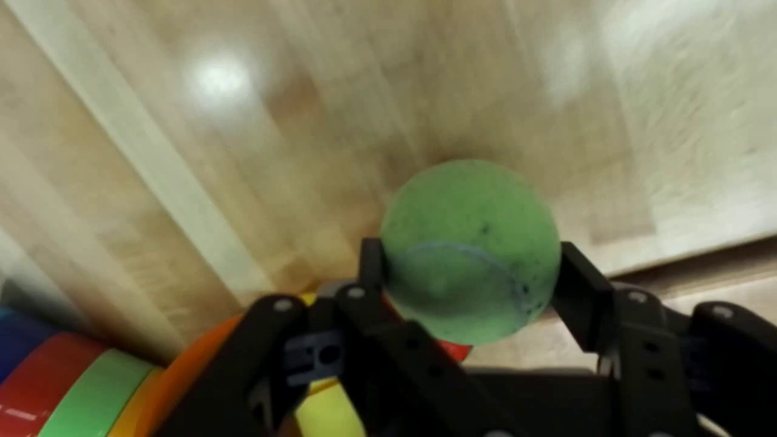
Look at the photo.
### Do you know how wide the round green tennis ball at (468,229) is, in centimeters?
5.4 centimeters

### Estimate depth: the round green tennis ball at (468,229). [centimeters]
13.0 centimeters

